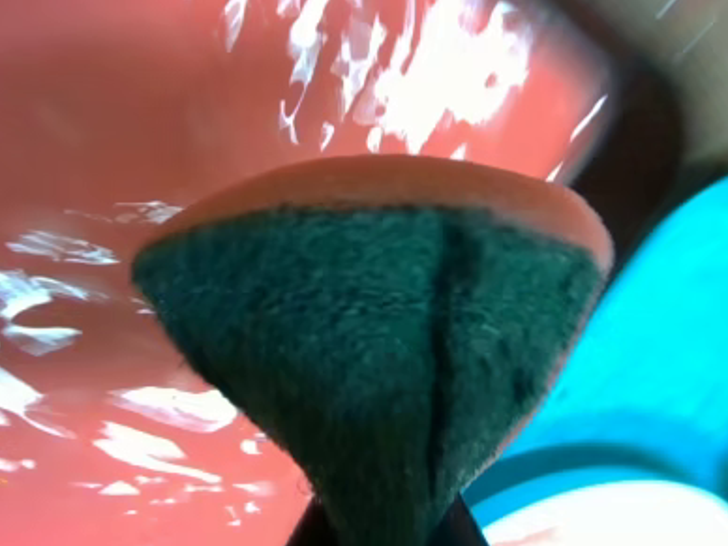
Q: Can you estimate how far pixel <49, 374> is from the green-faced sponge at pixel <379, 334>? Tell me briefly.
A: Roughly 141 millimetres.
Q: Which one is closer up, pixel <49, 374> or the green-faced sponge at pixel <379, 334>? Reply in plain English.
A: The green-faced sponge at pixel <379, 334>, by the look of it.
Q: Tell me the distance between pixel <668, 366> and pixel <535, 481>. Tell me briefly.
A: About 68 millimetres, straight-line.
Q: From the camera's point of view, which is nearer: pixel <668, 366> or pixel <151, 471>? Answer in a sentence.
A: Pixel <151, 471> is in front.
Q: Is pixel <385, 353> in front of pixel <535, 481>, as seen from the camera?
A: yep
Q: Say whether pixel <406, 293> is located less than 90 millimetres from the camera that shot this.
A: yep
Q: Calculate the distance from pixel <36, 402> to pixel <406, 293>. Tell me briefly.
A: Close to 150 millimetres.
